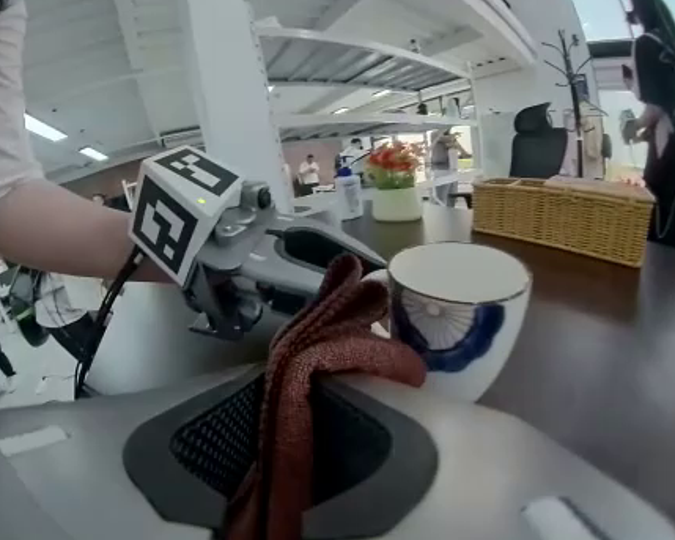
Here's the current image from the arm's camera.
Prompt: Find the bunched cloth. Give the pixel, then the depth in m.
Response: (312,358), 0.09 m

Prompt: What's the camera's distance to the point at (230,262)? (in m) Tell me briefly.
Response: The point at (230,262) is at a depth of 0.14 m.

